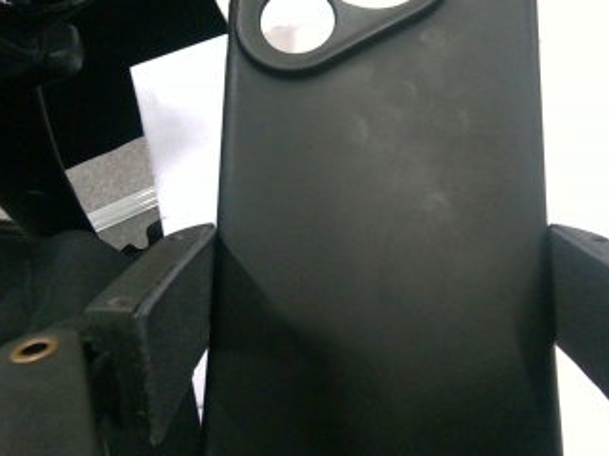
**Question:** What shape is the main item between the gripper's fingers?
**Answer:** A rectangle with rounded corners

**Question:** distance camera the case seen at (385, 208)
**Answer:** 0.080 metres

**Question:** Which is the more faraway one, pixel (396, 238) or pixel (566, 187)?
**Answer:** Pixel (566, 187)

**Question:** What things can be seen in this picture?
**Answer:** A black phone case, gripper fingers, white paper or surface, grey carpet

**Question:** distance from camera to pixel (451, 217)?
**Answer:** 0.080 metres

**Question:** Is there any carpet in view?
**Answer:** Yes, a patch of grey carpet shows on the left side.

**Question:** How far off is pixel (537, 377) from whoever took this picture?
**Answer:** 0.078 metres

